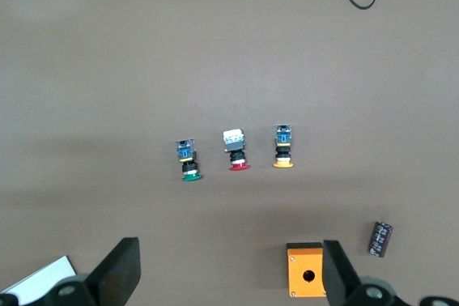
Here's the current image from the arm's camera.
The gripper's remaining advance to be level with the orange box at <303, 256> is 38.1 centimeters.
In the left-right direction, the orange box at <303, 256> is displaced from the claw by 10.4 centimeters right.
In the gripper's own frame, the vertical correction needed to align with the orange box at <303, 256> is 20.8 centimeters down.
